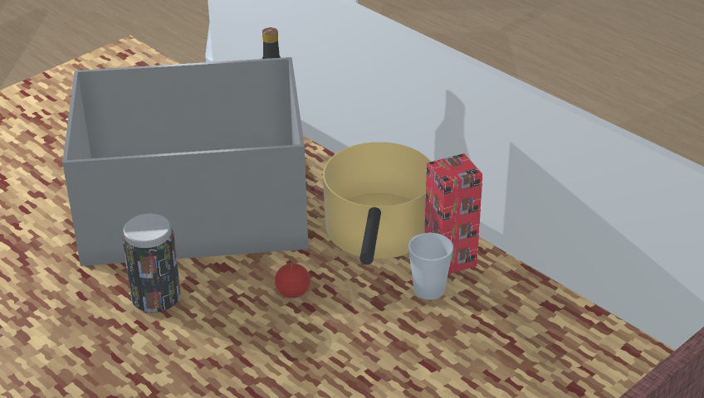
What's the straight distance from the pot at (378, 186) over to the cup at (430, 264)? 0.33 meters
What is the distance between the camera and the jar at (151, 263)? 2.06 meters
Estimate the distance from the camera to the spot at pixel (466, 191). 2.11 meters
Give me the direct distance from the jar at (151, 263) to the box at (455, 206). 0.51 meters
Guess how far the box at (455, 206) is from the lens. 2.12 meters
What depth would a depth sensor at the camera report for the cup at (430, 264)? 2.09 meters
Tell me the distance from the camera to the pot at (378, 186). 2.39 meters
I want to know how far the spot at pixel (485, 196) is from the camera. 2.60 meters
